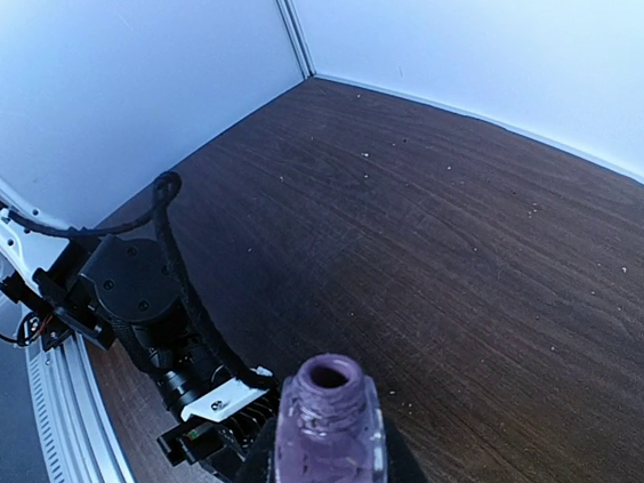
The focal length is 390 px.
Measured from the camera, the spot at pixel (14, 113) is 556 mm away.
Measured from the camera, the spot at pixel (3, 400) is 453 mm away.
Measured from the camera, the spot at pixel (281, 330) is 429 mm away.
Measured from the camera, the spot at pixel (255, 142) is 742 mm away.
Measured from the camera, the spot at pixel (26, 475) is 353 mm away.
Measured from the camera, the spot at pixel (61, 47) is 561 mm away.
